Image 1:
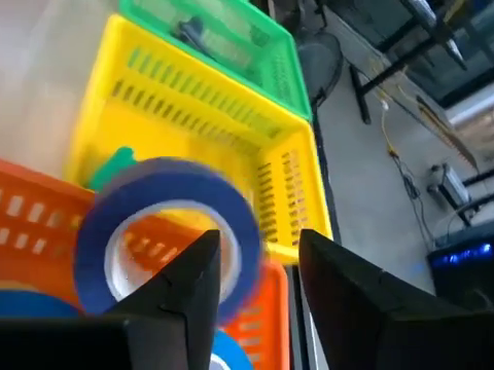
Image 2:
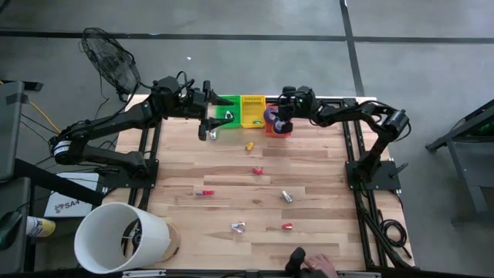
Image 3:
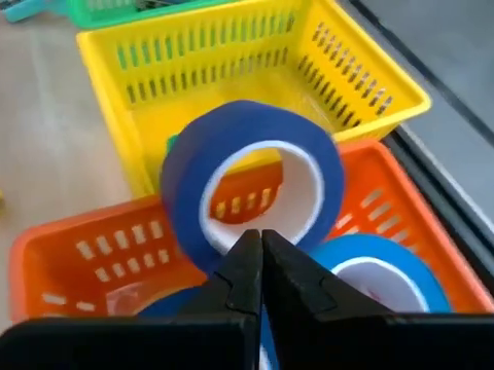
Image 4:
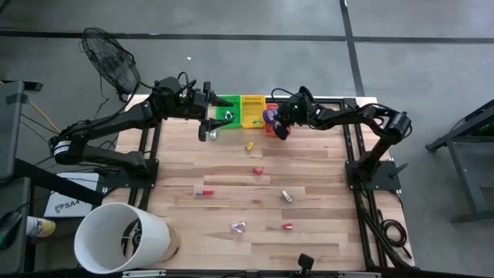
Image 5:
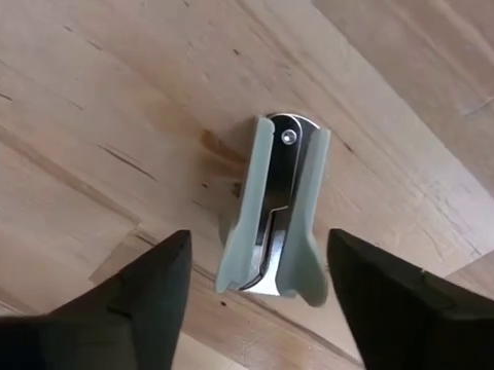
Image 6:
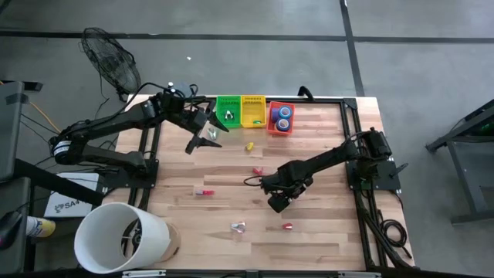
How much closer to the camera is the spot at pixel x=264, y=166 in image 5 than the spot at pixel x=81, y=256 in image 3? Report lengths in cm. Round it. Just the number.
3

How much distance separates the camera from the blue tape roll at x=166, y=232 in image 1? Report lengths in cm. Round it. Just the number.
14

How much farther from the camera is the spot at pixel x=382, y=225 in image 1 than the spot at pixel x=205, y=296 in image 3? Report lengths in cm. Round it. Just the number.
216

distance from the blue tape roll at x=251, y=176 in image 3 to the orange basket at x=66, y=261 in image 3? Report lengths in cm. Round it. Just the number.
8

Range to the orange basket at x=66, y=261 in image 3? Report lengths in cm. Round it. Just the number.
12

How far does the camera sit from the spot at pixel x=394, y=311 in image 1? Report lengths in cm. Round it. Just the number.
6

